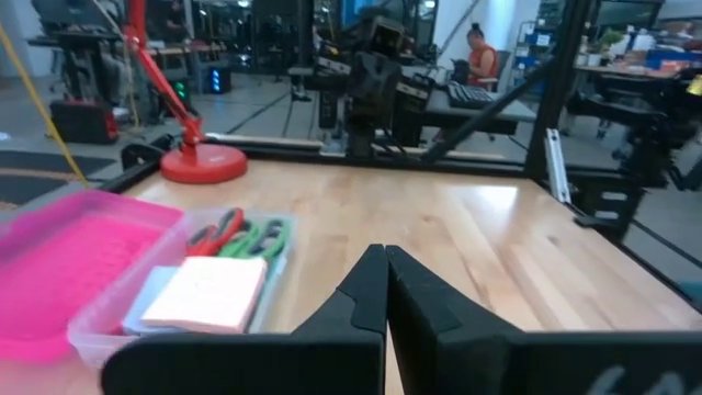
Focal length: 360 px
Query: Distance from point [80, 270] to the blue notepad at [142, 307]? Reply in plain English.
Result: The real-world distance between the blue notepad at [142, 307] and point [80, 270] is approximately 0.128 m.
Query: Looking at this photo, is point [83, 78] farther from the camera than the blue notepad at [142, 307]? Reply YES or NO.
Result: YES
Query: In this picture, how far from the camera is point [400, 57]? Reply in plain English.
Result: The camera sees point [400, 57] at a depth of 0.594 m.
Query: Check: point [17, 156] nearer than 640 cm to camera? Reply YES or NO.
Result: YES
